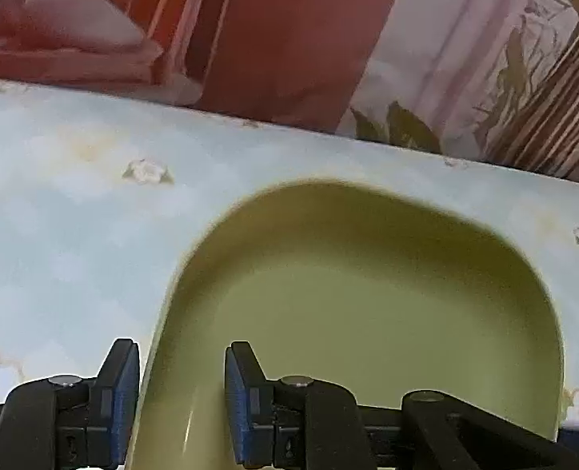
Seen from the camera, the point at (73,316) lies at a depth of 25.3 cm.
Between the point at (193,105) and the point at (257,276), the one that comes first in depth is the point at (257,276).
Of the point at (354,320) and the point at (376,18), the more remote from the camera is the point at (376,18).
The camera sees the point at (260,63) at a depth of 43.2 cm.
